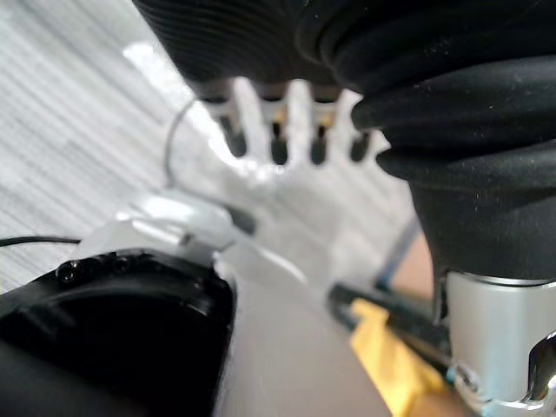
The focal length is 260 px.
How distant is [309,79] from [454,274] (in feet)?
0.29

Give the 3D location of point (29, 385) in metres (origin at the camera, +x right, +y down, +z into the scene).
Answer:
(-0.064, 0.042, 0.065)

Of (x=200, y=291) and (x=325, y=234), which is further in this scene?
(x=325, y=234)

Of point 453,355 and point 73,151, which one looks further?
point 73,151

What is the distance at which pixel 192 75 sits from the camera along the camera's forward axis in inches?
3.97

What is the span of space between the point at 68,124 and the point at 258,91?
0.51 metres

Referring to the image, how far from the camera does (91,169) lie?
18.66 inches

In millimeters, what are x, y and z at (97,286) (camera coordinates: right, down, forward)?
(-92, 34, 129)

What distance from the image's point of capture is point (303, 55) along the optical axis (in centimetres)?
8.1

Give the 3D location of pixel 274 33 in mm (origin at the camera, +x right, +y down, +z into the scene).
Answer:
(-4, -55, 79)

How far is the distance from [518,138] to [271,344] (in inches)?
3.62

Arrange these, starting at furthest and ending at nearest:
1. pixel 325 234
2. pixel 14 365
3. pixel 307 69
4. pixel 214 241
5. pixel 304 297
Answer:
pixel 325 234, pixel 214 241, pixel 304 297, pixel 307 69, pixel 14 365

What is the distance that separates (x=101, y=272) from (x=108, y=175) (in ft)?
1.36

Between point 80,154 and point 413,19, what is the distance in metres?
0.58

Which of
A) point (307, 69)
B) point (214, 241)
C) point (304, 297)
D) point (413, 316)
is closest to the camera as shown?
point (307, 69)

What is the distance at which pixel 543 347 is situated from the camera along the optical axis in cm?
6.7

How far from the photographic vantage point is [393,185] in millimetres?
749

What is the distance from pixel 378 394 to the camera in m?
0.11

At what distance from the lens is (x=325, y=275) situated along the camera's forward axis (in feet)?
2.17

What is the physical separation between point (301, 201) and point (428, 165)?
0.58 meters

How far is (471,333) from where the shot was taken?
2.83 inches

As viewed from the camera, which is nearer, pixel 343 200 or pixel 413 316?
pixel 413 316

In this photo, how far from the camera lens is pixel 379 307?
1.689 ft
